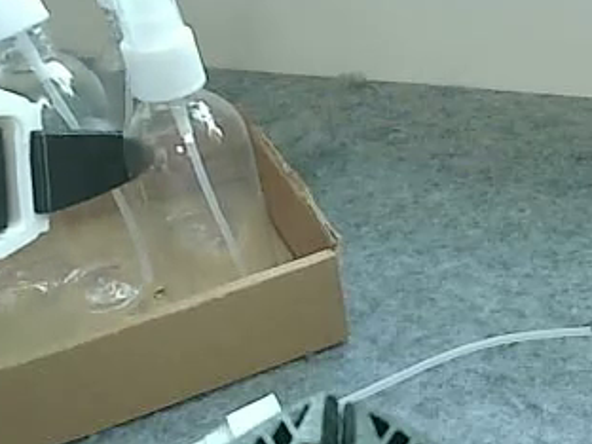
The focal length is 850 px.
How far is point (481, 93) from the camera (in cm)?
48.2
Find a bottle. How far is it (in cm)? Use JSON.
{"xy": [198, 194], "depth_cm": 28.3}
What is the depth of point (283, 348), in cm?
30.7
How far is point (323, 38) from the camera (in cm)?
51.4
